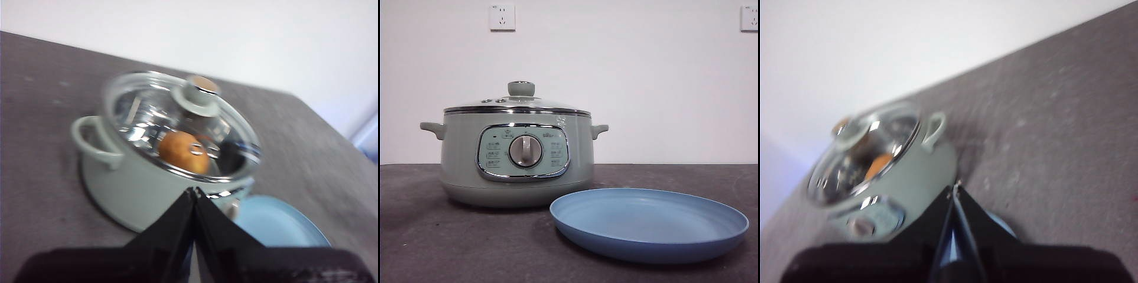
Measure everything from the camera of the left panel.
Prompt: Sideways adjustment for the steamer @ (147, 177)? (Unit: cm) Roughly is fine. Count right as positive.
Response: -5

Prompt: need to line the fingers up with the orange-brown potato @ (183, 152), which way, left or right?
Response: left

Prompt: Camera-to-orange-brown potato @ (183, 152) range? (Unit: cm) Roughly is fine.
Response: 37

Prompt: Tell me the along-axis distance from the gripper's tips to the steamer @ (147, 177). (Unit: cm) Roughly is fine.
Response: 15

